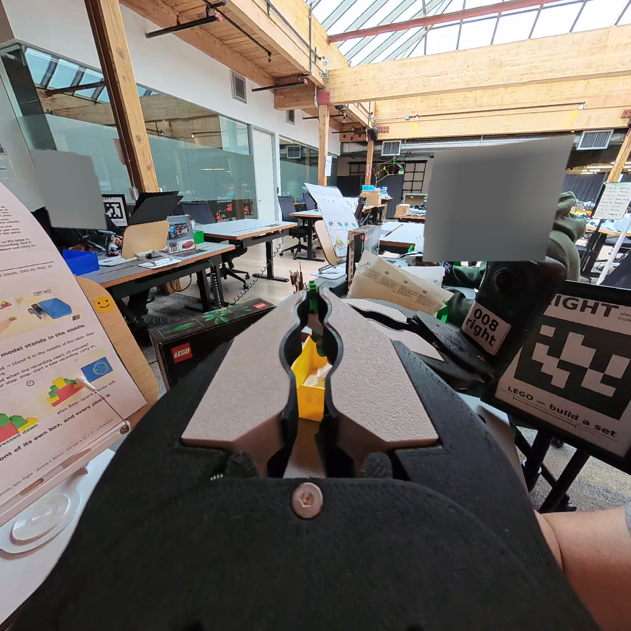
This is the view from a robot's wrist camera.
> Could you check if the spot at pixel x=487, y=412 is closer to the camera than 100 centimetres?
yes
> Estimate the real-world distance between the spot at pixel x=487, y=412 and the spot at pixel x=215, y=44. No need to be exact. Write numbers in words.
six hundred fifty-three centimetres
> What is the distance between the camera and the spot at pixel x=279, y=353? No need to be exact. Write numbers in words.
nine centimetres
